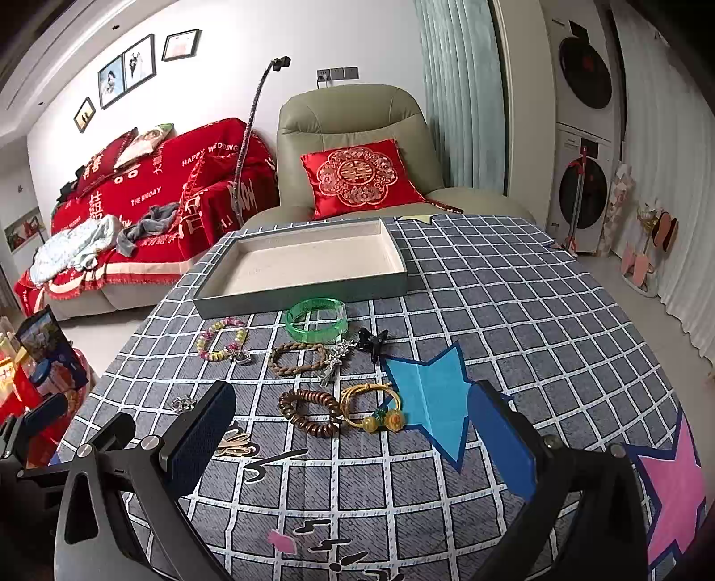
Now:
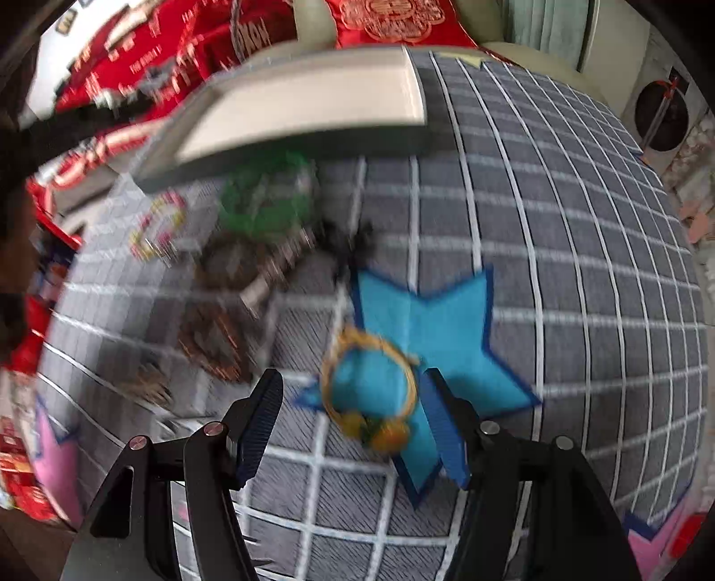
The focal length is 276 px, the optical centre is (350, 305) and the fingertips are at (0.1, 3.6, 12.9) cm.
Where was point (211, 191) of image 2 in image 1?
[265, 318]
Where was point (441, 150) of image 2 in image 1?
[415, 290]
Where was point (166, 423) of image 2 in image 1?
[251, 467]
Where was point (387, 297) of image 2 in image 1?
[405, 367]
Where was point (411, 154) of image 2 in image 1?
[399, 295]
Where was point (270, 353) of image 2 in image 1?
[339, 407]
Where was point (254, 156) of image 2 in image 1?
[295, 296]
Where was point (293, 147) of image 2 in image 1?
[324, 292]
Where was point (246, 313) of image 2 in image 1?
[317, 388]
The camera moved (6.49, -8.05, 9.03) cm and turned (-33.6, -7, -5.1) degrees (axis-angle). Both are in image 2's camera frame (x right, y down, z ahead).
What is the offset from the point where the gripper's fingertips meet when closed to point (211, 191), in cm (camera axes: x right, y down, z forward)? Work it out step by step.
In image 1: (265, 318)
Lens distortion: too large to triangulate
Depth by eye ~ 20.8 cm
Right of the camera ~ -12.4 cm
Down from the camera ~ -10.2 cm
From the fingertips = (right, down, depth) - fingertips = (-12.4, -10.2, 20.8) - (0.1, 3.6, 12.9) = (-12.5, -13.8, 7.9) cm
Would the fingertips close on that exact spot? no
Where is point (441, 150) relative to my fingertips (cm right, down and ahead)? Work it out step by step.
In image 1: (415, 290)
Lens distortion: too large to triangulate
Depth by eye ~ 18.4 cm
Right of the camera ~ 7.2 cm
Down from the camera ~ -12.2 cm
From the fingertips = (right, down, depth) - fingertips = (7.2, -12.2, 18.4) - (0.1, 3.6, 12.9) = (7.1, -15.8, 5.5) cm
Would the fingertips close on that exact spot? no
